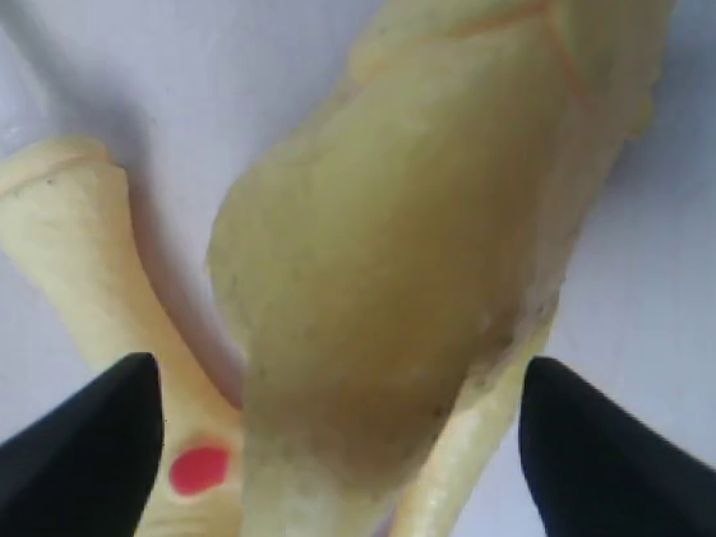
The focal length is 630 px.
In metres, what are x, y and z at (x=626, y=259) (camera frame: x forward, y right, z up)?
(0.169, 0.070, 0.003)

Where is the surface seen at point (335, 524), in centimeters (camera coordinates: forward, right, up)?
(10.6, -0.4, -4.2)

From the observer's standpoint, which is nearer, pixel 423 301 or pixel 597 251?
pixel 423 301

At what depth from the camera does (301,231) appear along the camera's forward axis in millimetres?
106

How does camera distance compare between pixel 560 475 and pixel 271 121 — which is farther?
pixel 271 121

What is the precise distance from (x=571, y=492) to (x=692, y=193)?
0.326 ft

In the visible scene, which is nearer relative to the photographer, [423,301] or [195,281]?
[423,301]

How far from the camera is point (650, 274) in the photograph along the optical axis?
168mm

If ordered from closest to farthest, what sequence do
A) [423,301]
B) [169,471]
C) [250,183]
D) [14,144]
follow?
1. [423,301]
2. [250,183]
3. [169,471]
4. [14,144]

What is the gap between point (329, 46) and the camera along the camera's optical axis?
184 mm

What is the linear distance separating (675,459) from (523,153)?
1.90 inches

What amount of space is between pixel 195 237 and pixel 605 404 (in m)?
0.14

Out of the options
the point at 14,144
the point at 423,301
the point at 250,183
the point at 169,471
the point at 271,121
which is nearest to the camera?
the point at 423,301

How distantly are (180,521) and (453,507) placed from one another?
70 mm

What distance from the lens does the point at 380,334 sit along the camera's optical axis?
0.10 m

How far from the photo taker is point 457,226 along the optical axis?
9.9cm

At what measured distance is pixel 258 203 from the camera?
4.58 inches

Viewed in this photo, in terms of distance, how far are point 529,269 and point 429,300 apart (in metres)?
0.02

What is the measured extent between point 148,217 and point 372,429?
0.13 meters

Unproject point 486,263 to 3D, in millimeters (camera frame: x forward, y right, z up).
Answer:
(102, 21, 1)

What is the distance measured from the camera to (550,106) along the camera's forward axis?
0.338 ft

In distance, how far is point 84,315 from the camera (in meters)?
0.18

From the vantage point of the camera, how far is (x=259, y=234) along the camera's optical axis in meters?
0.12
